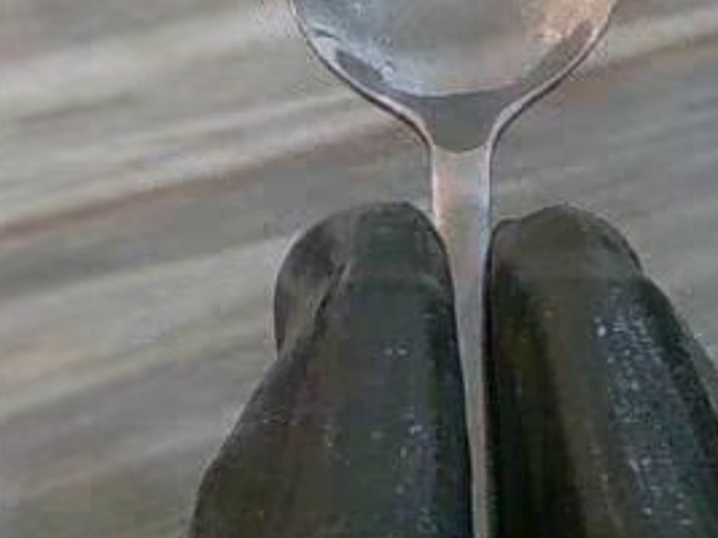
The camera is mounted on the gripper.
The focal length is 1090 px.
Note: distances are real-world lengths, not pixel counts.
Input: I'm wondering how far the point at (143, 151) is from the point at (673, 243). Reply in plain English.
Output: That's roughly 0.168 m.
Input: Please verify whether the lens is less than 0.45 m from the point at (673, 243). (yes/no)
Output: yes
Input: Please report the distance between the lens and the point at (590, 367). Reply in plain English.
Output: Its depth is about 0.071 m.
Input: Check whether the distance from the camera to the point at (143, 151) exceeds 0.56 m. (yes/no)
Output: no
